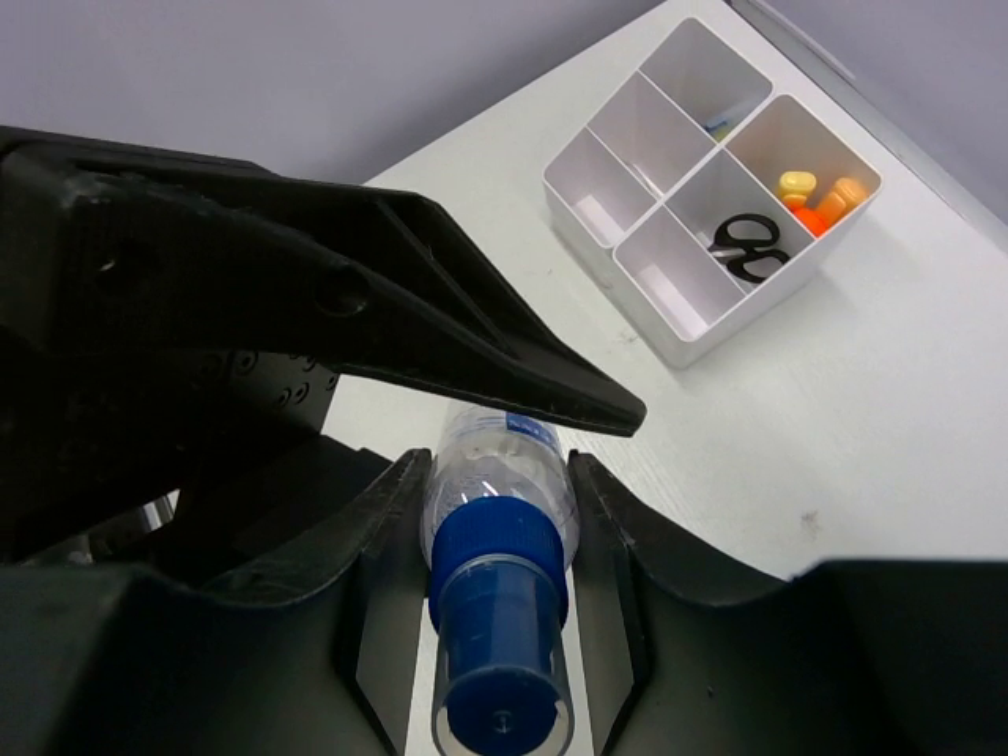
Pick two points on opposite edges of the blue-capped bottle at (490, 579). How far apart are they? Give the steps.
Real span ≈ 2.2 cm
Endpoints: (432, 579), (564, 579)
Span in the image = 564 - 432 = 132 px
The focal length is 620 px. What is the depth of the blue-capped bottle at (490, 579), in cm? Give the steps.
Depth = focal length · real span / span in the image = 620 · 2.2 / 132 = 10.3 cm
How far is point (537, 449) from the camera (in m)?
0.13
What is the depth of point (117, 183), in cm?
7.7
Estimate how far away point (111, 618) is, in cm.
3.4
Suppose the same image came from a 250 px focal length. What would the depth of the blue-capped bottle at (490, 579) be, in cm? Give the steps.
Depth = focal length · real span / span in the image = 250 · 2.2 / 132 = 4.2 cm
